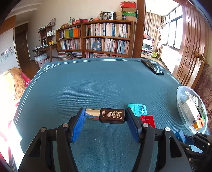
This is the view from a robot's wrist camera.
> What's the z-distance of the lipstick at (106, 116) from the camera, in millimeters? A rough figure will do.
105 mm
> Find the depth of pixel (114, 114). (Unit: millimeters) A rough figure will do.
105 mm
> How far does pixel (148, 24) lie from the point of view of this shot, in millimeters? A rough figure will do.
2973 mm
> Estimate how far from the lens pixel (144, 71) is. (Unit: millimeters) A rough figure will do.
359 mm
